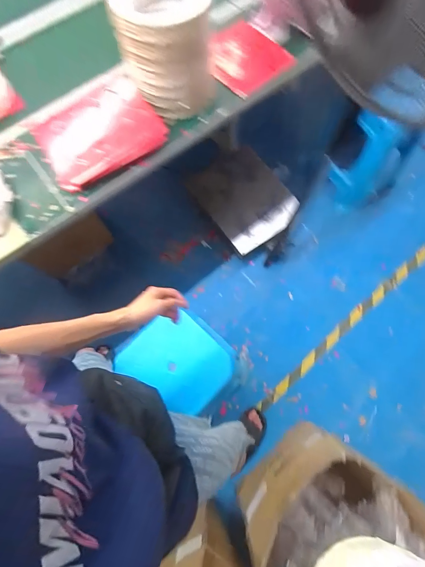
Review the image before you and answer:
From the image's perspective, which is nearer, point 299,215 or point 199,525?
point 199,525

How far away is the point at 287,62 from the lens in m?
0.85

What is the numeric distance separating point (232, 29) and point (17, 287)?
1.19 meters

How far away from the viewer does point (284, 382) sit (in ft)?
4.27

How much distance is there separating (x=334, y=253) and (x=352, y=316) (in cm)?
29.8

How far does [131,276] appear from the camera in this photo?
1407mm

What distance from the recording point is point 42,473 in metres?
0.21

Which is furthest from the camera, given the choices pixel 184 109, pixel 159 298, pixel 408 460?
pixel 408 460

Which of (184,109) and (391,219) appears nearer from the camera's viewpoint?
(184,109)

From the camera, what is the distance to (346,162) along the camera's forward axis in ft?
4.50

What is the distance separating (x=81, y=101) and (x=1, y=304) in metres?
0.81

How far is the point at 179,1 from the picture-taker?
2.369 ft

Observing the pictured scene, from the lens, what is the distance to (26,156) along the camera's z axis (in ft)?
2.54

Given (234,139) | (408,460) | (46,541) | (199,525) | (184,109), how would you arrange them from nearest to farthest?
1. (46,541)
2. (184,109)
3. (199,525)
4. (408,460)
5. (234,139)

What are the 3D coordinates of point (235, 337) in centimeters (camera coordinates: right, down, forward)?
(11.1, 26.0, 141.6)

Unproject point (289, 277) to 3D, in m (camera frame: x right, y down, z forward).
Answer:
(0.369, -0.030, 1.414)

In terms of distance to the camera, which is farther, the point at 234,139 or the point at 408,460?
the point at 234,139

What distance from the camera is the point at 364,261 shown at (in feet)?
4.52

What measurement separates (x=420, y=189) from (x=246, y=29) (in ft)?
3.78

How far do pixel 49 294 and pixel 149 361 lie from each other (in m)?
0.64

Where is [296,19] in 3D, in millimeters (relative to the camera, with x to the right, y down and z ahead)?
(240, -752, 842)

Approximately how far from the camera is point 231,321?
56.66 inches

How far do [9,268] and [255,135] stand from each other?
52.26 inches
